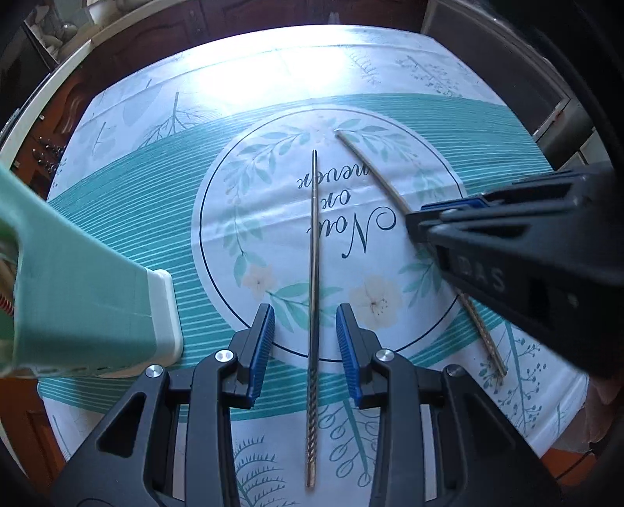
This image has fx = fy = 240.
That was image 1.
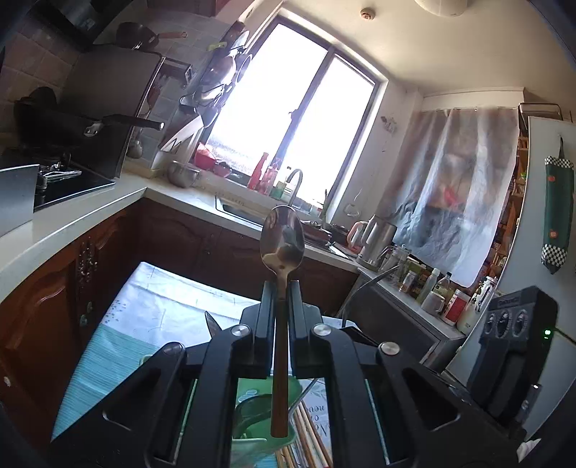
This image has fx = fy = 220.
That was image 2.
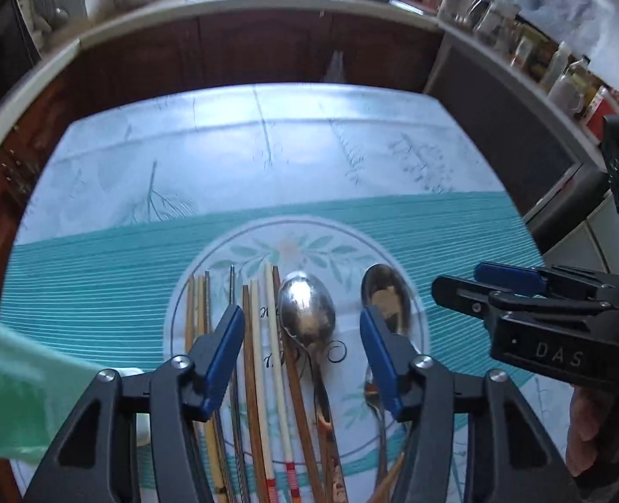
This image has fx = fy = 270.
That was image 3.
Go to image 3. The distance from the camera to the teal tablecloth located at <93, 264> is 19.7 centimetres.
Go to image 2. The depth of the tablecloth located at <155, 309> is 35.4 centimetres.
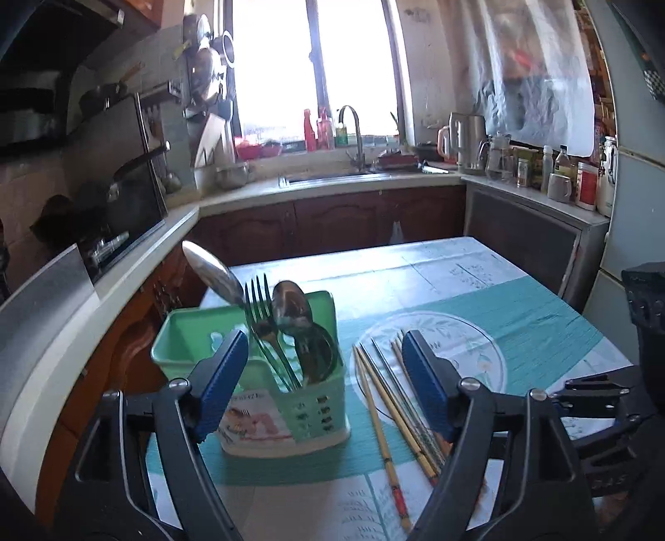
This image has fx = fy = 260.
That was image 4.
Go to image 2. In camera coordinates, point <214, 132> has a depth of 144.4 centimetres.
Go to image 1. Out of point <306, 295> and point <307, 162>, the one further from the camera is point <307, 162>.
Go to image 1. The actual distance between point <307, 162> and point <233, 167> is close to 5.3 centimetres.
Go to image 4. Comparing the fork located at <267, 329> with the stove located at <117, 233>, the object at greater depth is the stove.
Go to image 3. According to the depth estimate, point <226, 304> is 19.9 centimetres from the camera.
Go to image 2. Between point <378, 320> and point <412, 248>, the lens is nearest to point <378, 320>.
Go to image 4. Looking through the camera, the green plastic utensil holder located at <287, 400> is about 17.8 centimetres away.
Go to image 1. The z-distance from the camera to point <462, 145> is 17.3 centimetres.
